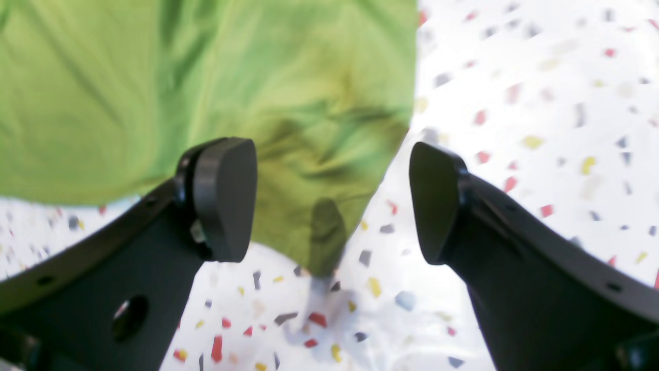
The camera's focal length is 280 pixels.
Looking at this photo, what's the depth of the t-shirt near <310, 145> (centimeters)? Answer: 20.6
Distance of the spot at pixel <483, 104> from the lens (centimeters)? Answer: 18.5
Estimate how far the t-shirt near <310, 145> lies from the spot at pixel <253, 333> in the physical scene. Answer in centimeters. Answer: 14.8
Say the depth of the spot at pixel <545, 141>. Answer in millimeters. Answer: 177
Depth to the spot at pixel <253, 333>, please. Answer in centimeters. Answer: 21.4
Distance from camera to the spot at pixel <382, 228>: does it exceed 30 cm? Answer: No
